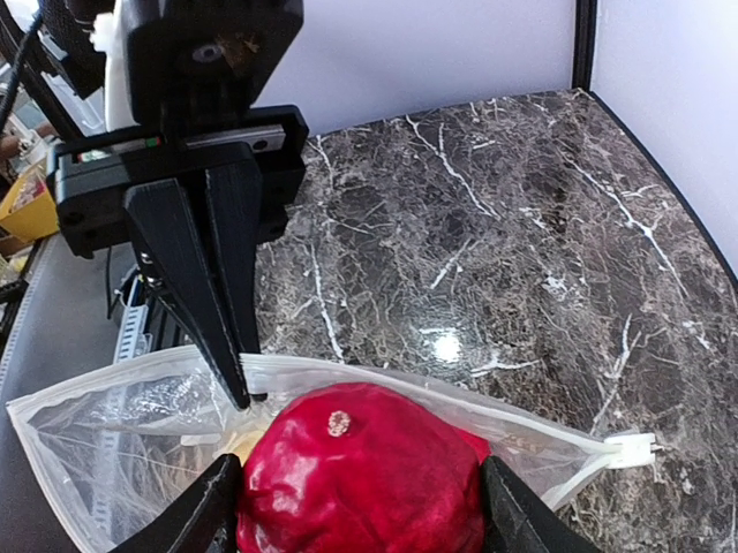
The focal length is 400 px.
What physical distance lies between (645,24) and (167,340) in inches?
32.76

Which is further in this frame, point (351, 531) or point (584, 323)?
point (584, 323)

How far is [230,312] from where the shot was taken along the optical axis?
12.0 cm

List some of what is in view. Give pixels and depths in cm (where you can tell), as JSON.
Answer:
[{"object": "open bag", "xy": [126, 427]}, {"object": "ball", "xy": [358, 474], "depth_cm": 7.5}]

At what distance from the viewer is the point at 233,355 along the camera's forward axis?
11.8cm

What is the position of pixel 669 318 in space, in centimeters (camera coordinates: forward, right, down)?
(34.0, 34.2, 4.5)

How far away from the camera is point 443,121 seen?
618 millimetres

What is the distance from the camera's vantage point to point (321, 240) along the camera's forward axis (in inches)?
20.56

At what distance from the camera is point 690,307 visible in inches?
13.33

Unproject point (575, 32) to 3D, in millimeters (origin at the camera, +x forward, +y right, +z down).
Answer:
(564, 407, -458)

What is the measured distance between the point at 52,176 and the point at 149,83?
62 mm

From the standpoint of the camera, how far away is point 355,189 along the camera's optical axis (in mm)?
565

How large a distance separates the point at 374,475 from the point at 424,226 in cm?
43.9

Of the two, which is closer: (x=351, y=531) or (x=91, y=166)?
(x=351, y=531)

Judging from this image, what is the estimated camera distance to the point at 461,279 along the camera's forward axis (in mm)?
437

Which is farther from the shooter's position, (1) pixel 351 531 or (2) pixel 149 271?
(2) pixel 149 271

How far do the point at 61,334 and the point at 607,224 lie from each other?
2.792 ft

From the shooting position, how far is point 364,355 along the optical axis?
0.41 metres
